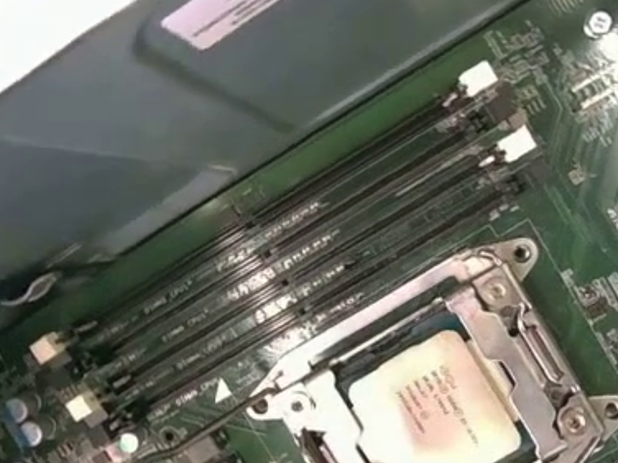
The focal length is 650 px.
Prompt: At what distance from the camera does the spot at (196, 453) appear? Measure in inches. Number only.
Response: 8

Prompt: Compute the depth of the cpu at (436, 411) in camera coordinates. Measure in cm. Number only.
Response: 19

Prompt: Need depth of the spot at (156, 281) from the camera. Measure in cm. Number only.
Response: 21

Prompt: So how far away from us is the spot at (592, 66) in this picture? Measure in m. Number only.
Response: 0.19

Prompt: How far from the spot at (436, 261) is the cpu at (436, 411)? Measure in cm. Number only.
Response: 5

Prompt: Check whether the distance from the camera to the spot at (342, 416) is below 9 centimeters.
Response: No.

